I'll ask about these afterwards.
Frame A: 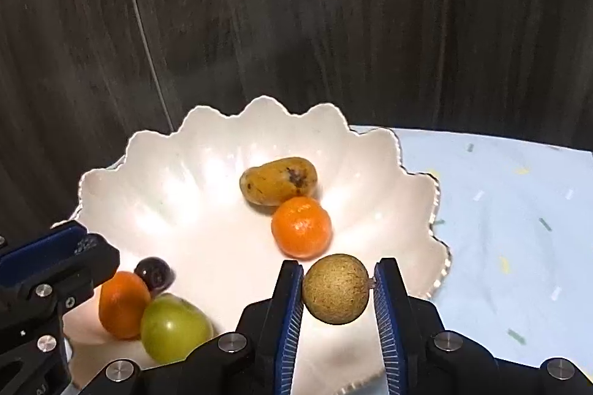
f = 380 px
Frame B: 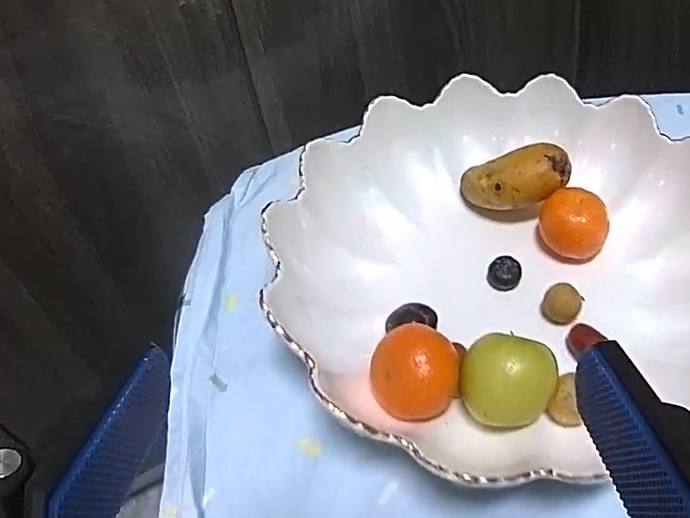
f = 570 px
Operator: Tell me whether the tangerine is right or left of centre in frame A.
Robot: left
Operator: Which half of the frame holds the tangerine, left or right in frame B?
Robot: right
